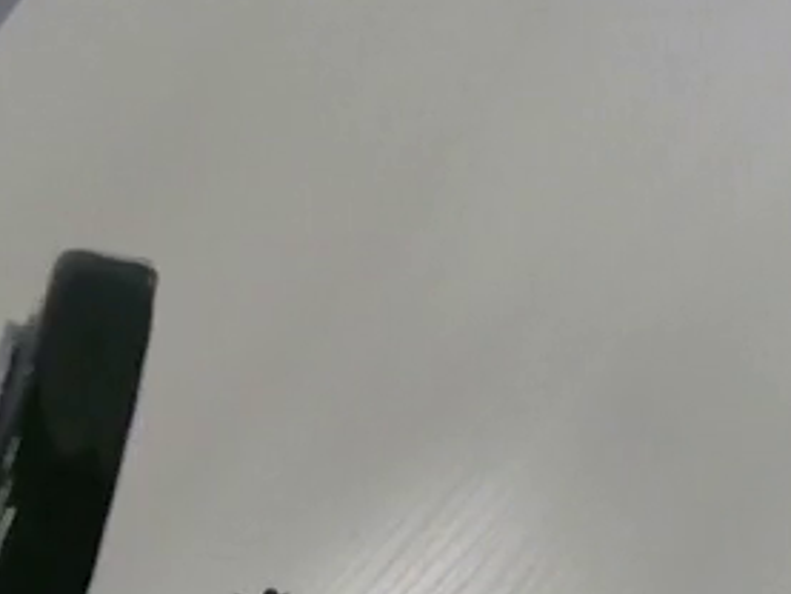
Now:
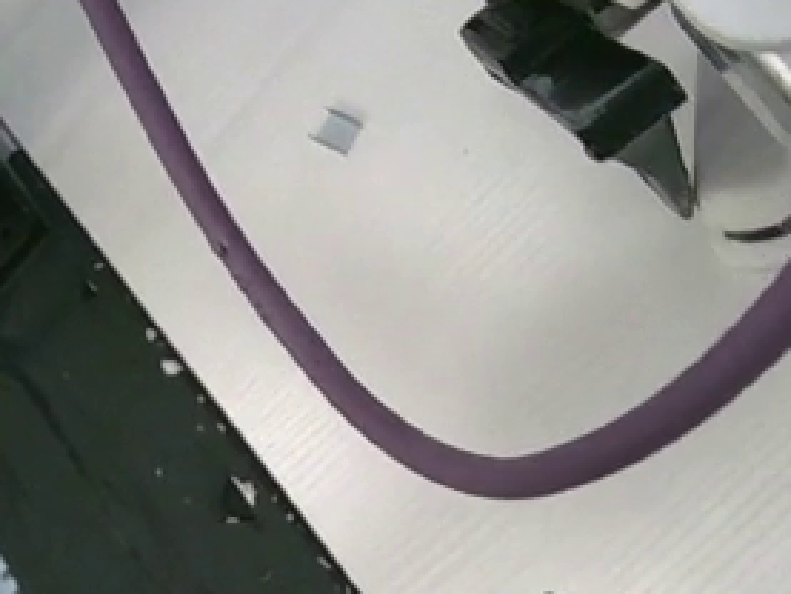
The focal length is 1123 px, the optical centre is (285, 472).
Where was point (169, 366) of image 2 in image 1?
out of view
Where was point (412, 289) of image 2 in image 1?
out of view
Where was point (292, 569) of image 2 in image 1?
out of view
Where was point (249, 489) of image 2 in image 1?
out of view
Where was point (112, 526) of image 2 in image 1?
out of view
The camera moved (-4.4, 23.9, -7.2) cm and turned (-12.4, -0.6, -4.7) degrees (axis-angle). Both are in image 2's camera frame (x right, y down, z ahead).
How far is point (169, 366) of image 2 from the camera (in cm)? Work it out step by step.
In image 1: out of view, so can't triangulate
Estimated depth ~ 45.3 cm
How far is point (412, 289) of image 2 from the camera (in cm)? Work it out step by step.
In image 1: out of view, so can't triangulate
Estimated depth ~ 40.8 cm
